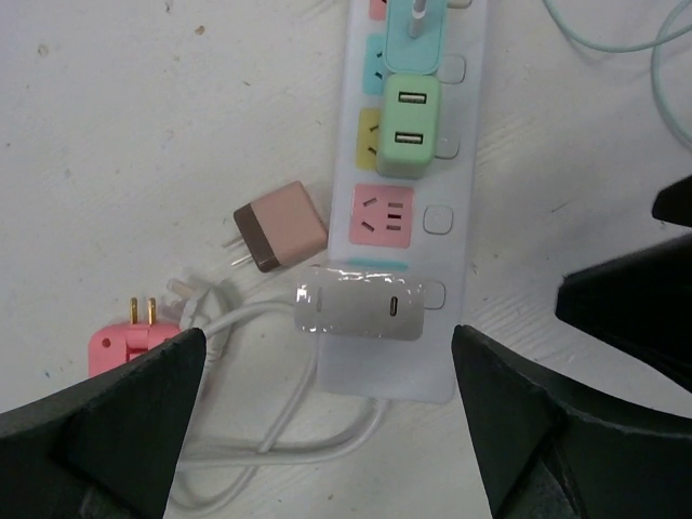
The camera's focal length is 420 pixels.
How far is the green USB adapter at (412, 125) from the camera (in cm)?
18.8
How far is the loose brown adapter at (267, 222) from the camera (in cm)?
24.2
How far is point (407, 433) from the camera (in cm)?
26.3
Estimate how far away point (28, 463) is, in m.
0.065
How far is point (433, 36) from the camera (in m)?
0.190
